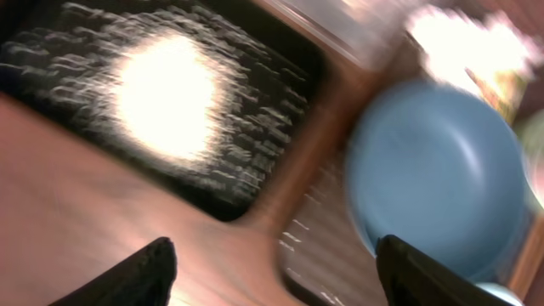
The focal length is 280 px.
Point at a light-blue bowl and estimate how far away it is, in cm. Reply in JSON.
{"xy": [437, 183], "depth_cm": 32.2}
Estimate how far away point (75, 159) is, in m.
0.252
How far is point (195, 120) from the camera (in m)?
0.274
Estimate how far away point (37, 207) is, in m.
0.244
